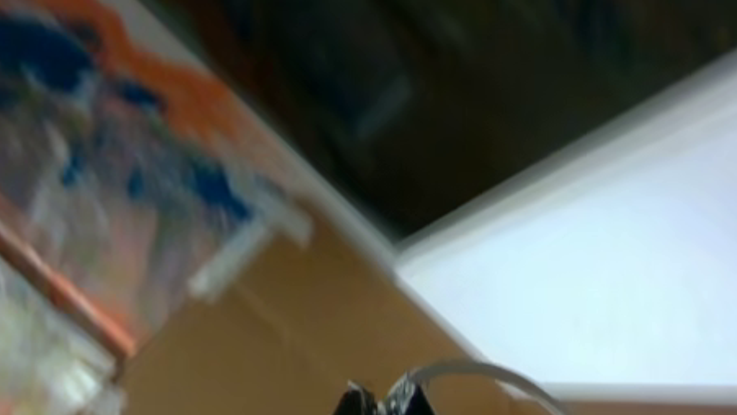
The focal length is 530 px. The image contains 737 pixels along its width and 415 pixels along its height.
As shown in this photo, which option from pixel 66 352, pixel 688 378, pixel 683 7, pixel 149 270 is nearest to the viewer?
pixel 688 378

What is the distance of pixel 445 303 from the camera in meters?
0.985

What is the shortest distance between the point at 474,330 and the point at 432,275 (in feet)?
0.481

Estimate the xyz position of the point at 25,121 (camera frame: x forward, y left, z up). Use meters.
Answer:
(0.907, 0.582, 0.145)

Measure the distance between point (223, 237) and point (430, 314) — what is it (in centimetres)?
43.1

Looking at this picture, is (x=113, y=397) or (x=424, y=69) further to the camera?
(x=424, y=69)

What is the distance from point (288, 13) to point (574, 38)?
0.777 m

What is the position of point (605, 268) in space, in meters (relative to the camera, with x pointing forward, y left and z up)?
(0.644, -0.291, -0.076)

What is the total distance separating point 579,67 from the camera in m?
1.411

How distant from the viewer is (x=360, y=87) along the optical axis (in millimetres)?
1163

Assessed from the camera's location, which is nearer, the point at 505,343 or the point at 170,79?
the point at 505,343

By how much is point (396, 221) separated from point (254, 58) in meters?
0.441

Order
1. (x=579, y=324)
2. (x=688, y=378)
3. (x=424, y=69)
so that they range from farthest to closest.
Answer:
(x=424, y=69), (x=579, y=324), (x=688, y=378)

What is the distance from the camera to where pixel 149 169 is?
0.956 meters

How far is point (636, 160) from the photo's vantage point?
1.709ft

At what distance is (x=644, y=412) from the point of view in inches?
29.28

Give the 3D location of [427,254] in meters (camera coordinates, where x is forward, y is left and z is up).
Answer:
(0.920, -0.103, -0.082)

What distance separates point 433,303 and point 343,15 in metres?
0.663

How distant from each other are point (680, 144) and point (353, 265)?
65.9cm

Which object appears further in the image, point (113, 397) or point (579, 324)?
point (113, 397)

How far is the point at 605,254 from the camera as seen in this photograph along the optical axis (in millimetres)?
629

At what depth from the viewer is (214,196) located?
3.221ft

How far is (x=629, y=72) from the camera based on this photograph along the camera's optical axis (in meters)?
1.467
